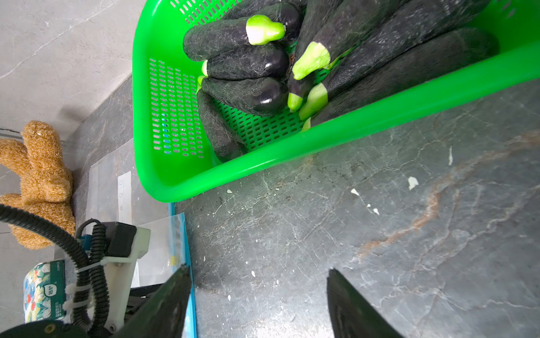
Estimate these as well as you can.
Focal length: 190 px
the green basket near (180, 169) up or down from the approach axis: down
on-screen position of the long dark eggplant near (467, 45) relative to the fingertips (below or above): above
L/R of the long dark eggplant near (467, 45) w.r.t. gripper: right
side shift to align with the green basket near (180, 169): left: 0.104 meters
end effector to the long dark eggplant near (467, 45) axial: 0.092 meters
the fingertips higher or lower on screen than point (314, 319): higher
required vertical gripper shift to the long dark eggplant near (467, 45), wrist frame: up: 0.101 meters
